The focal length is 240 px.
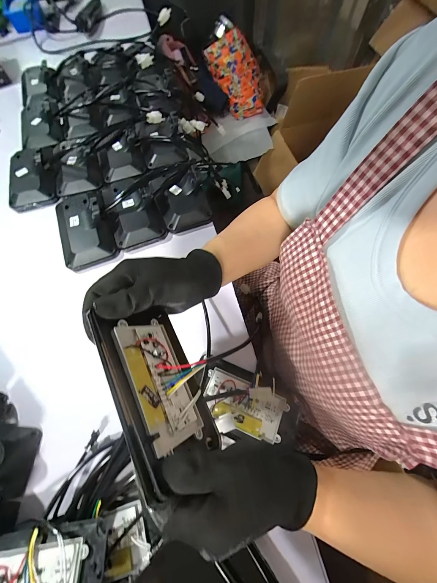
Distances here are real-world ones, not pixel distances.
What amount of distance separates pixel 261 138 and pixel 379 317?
44.18 inches

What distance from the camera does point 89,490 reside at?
11.57 inches

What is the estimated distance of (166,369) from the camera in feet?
0.742

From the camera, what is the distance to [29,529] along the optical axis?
0.872 ft

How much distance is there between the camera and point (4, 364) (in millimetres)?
376

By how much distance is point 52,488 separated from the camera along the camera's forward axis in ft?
1.006

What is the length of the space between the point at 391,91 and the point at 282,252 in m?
0.175

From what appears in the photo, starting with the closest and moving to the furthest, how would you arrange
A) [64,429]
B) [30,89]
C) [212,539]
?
[212,539] → [64,429] → [30,89]

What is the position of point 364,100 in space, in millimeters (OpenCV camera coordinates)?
(131, -170, 218)

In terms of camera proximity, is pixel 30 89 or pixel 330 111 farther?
pixel 330 111

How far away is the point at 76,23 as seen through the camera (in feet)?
2.368

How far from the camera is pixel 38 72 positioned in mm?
638

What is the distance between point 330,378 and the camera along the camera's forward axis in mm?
247

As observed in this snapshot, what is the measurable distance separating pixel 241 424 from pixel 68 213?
461 mm

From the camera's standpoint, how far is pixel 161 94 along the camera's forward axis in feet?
1.928

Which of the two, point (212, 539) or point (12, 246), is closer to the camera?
point (212, 539)

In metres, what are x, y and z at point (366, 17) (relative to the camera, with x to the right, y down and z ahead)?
(0.749, -1.385, 1.229)

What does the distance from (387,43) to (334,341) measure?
1.754 m

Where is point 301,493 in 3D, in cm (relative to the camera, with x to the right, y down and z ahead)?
(6.8, 16.3, 19.7)

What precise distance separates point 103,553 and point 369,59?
2.098m

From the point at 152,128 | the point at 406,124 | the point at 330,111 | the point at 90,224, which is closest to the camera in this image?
the point at 406,124

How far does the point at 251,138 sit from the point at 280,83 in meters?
0.254

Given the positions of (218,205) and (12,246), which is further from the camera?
(218,205)
